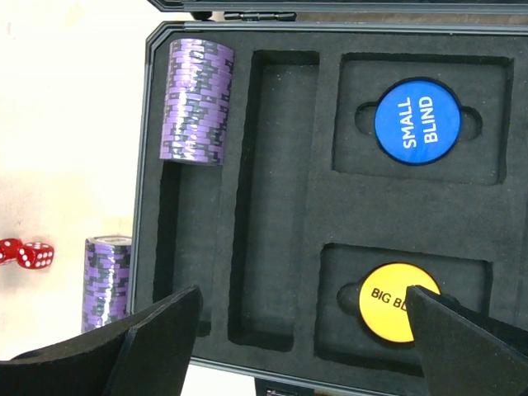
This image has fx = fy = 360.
Question: Sideways, where's the blue disc at (417, 111) compared to the fingertips? No need to be exact. Reply in plain English.
Answer: Taken left-right from the claw, the blue disc at (417, 111) is located 3 in to the right.

Question: Identify whether the case at (517, 218) is left or right of the gripper in the image. Reply in plain English.
Answer: In this image, the case at (517, 218) sits on the gripper's right.

Question: Relative to my gripper, is the red die at (34, 257) on the left or the right? Reply in plain English.
Answer: In the photo, the red die at (34, 257) is found to the left of the gripper.

Question: how far ahead along the gripper direction is the case at (517, 218)
No need to be exact. Reply in plain English.
Answer: Along the gripper's pointing direction, the case at (517, 218) lies ahead of the fingertips by 2 in.

Question: How far is it, along the gripper's heading, from the fingertips to the red die at (34, 257)? No need to be exact. Reply in plain English.
Answer: Only counting the approach direction, the red die at (34, 257) is forward of the fingertip plane by 4 in.

Question: how far forward must the claw go to be level with the blue disc at (417, 111)
No need to be exact. Reply in plain English.
Answer: Ignoring sideways offset, the blue disc at (417, 111) is ahead of the fingertips along the gripper's axis by 4 in.

